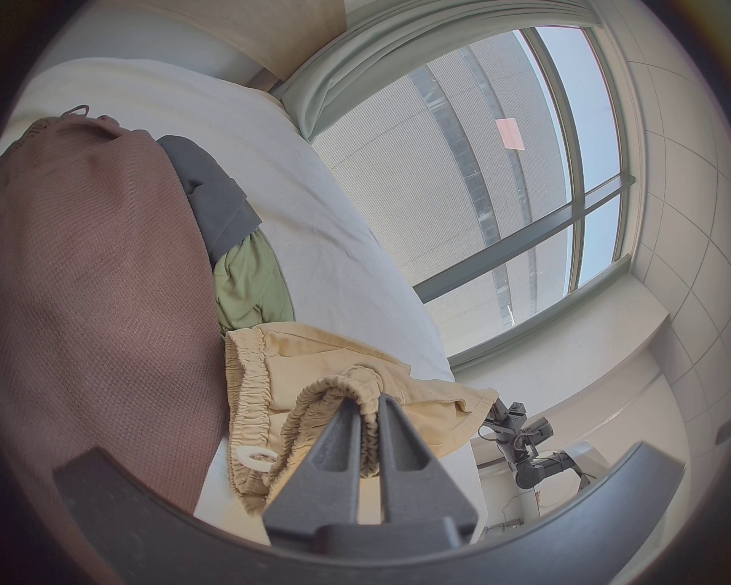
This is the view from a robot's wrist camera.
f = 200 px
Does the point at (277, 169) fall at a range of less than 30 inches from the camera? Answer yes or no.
Yes.
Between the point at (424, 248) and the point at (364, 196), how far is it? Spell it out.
Twenty-two inches.
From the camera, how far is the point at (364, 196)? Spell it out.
Forty-three inches.
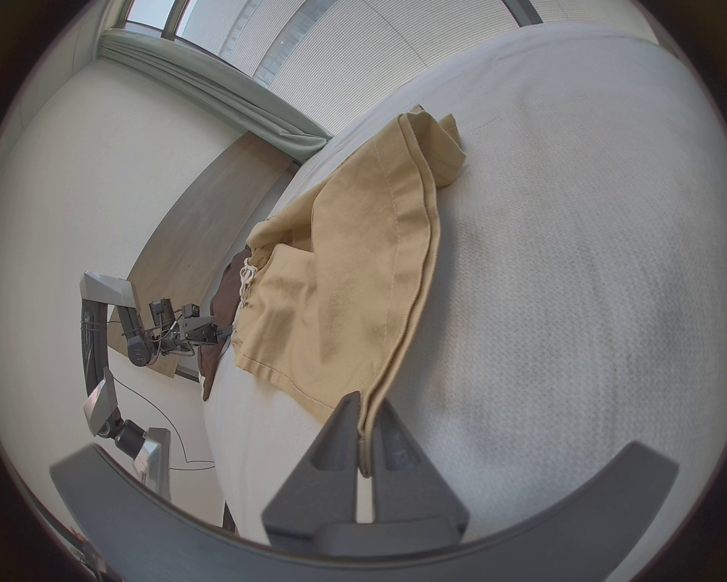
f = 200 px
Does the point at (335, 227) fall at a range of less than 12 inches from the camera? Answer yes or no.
Yes.
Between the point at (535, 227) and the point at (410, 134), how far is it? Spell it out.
Three inches.
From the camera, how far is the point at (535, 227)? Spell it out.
Three inches.
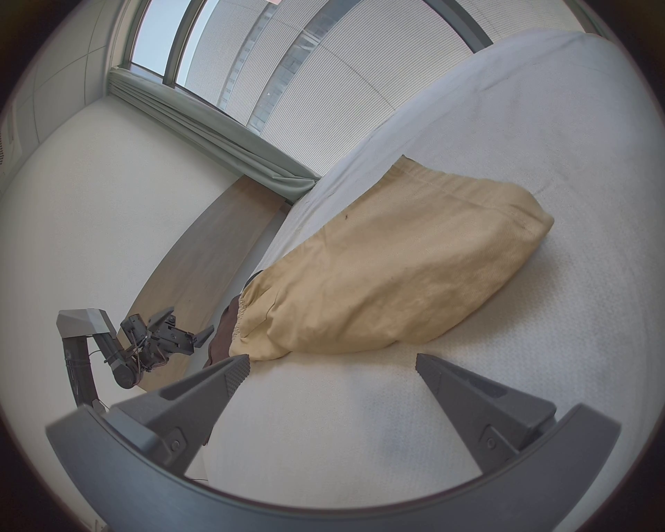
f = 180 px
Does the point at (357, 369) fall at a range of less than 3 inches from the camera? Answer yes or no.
No.
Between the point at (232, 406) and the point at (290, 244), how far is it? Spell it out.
Nineteen inches.
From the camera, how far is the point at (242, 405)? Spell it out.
Nine inches.
